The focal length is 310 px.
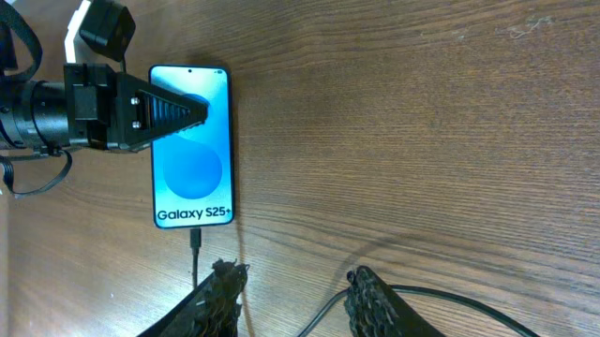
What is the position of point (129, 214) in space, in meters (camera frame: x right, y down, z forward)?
(-0.233, 0.066, 0.421)

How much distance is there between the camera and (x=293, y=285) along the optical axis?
274mm

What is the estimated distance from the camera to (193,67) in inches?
11.74

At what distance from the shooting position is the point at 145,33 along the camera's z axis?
0.405 meters

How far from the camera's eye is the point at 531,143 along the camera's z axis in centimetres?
18.2

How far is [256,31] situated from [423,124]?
187 mm

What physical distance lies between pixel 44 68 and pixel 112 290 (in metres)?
0.467

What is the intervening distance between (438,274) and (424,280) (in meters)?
0.011

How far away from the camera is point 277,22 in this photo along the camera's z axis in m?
0.285

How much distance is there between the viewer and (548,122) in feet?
0.581

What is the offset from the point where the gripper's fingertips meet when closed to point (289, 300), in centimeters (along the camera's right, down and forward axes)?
(-0.7, 8.6, 18.1)

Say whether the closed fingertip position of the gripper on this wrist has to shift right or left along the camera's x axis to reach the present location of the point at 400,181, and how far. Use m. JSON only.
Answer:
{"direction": "right", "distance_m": 0.076}

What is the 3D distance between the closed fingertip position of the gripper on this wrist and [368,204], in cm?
15.2

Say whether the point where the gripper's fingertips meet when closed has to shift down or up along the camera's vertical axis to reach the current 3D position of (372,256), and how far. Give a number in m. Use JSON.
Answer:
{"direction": "down", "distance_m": 0.034}

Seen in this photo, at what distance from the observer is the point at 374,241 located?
0.234 m

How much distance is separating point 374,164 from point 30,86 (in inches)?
11.14

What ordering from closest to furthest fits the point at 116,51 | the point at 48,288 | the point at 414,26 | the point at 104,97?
the point at 414,26
the point at 104,97
the point at 116,51
the point at 48,288

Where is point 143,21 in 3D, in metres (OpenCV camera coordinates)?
(-0.208, -0.199, 0.409)

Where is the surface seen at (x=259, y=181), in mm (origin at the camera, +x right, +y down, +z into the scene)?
(-37, 13, 295)

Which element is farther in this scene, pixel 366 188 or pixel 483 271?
pixel 366 188

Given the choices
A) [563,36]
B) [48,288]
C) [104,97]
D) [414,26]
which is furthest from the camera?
[48,288]

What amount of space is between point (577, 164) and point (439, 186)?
73mm

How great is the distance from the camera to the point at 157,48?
0.390 meters

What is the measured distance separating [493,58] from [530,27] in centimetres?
2.4

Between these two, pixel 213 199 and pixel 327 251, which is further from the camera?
pixel 213 199

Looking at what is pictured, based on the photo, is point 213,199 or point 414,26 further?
point 213,199

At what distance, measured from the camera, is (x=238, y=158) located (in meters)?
0.310
